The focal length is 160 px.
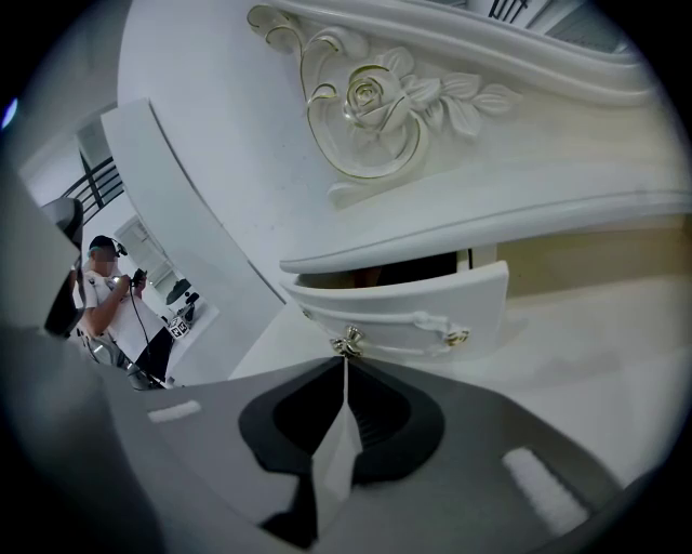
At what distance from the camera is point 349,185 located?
0.189m

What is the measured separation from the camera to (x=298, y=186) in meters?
0.290

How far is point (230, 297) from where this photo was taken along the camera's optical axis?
24.22 inches

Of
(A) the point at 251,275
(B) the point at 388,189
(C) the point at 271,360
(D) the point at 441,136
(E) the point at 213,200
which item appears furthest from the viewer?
(A) the point at 251,275

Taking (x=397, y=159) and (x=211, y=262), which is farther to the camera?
(x=211, y=262)

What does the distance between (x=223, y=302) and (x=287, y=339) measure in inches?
22.79

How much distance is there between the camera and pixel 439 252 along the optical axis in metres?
0.065

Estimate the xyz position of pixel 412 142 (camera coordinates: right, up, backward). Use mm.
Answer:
(63, 129, -125)

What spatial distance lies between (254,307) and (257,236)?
0.370 m

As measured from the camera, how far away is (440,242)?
2.49 inches

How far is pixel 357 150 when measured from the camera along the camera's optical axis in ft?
0.503

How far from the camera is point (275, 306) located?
0.779m

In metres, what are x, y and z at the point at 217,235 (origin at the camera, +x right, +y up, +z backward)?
(-0.549, 0.173, -0.575)

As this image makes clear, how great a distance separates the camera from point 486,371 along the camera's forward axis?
80 mm

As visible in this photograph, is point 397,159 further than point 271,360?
No

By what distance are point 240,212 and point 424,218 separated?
564 mm

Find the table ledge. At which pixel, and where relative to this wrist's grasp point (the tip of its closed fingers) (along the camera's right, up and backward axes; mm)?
[487,227], offset (63, 72, 54)

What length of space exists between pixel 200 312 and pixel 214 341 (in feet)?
1.153
